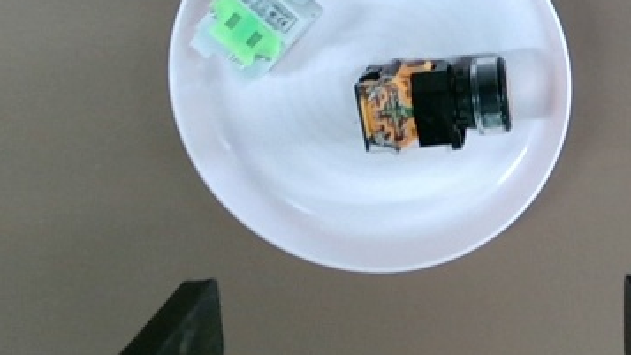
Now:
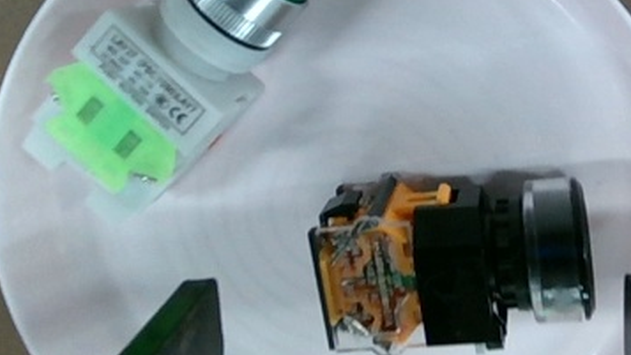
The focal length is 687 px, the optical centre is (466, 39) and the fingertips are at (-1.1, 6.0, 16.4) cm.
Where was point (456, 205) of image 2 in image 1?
[434, 71]
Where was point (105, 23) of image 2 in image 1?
out of view
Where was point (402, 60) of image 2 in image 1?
out of view
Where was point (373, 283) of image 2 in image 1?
[389, 113]
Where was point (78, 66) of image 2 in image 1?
out of view
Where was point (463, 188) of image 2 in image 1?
[439, 63]
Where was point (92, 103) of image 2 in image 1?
[234, 17]
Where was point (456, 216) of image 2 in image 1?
[434, 76]
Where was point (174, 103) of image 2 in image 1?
[280, 15]
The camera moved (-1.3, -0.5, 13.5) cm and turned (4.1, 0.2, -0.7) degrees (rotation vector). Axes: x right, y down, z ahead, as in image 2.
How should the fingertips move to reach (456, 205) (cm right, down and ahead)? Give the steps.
Same point in image 1: (434, 71)
Lens distortion: small
Corrected for the turn = (434, 71) rotated by (-4.1, -0.2, 0.7) degrees = (431, 120)
Parallax in y = 120 − 205 = -85 px
Pixels from centre = 120 − 39 = 81 px
Depth = (focal length × move down − pixels from centre × move ahead) ÷ parallax = (687 × (-0.5) − 81 × 13.5) ÷ (-85) = (-343.5 − 1093.5) ÷ (-85) = -1437 ÷ (-85) = 16.9 cm
Right of the camera = (x − centre x) × depth ÷ focal length = (456 − 466) × 16.9 ÷ 687 = -0.2 cm
Down from the camera = (y − centre y) × depth ÷ focal length = (205 − 39) × 16.9 ÷ 687 = 4.1 cm
From the fingertips = (right, down, depth) − fingertips = (-0.2, 4.1, 16.9) − (-1.1, 6.0, 16.4) = (0.9, -1.9, 0.5) cm
Between the fingers? no
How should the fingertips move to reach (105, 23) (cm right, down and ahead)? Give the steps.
Same point in image 1: out of view, so can't triangulate
Estimated depth ≈ 15.6 cm
Right of the camera = (x − centre x) × depth ÷ focal length = (105 − 466) × 15.6 ÷ 687 = -8.2 cm
Down from the camera = (y − centre y) × depth ÷ focal length = (23 − 39) × 15.6 ÷ 687 = -0.4 cm
From the fingertips = (right, down, depth) − fingertips = (-8.2, -0.4, 15.6) − (-1.1, 6.0, 16.4) = (-7.1, -6.4, -0.8) cm
Between the fingers? no
